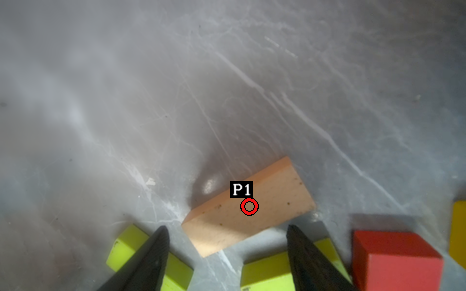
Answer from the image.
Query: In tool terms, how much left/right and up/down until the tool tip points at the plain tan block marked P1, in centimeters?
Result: 1.3 centimetres right, 1.8 centimetres up
